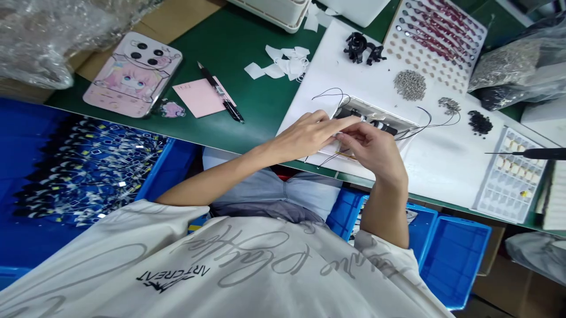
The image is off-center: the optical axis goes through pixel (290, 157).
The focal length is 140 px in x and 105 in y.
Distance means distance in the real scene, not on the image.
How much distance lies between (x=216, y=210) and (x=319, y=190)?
346 mm

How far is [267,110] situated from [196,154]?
0.432 meters

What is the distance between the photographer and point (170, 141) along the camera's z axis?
1.192 ft

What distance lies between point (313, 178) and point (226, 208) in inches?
13.23

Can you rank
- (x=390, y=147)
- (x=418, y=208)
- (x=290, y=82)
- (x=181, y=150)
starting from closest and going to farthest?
(x=390, y=147)
(x=290, y=82)
(x=181, y=150)
(x=418, y=208)

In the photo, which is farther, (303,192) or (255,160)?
(303,192)

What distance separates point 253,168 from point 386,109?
1.117 feet

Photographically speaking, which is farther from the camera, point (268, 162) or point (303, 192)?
point (303, 192)

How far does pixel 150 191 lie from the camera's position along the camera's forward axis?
36.8 centimetres

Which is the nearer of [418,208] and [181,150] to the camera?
[181,150]

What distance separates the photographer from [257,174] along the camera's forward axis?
0.458m

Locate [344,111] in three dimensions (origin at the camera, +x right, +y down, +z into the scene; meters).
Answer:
(0.104, -0.116, 0.265)

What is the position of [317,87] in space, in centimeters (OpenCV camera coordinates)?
(5.6, -18.8, 27.9)

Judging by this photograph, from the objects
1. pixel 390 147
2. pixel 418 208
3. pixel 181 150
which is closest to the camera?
pixel 390 147

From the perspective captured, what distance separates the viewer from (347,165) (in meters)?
0.326

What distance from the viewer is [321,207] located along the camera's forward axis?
1.580ft

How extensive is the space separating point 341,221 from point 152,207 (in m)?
0.595

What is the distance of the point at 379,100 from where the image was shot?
0.311 m

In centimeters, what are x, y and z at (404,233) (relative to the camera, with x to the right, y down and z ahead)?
(21.4, 18.9, 25.9)

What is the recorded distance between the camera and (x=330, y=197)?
533 mm

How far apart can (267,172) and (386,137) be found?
0.379 m

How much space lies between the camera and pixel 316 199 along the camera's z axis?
49.3cm

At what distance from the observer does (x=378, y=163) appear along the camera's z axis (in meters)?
0.209
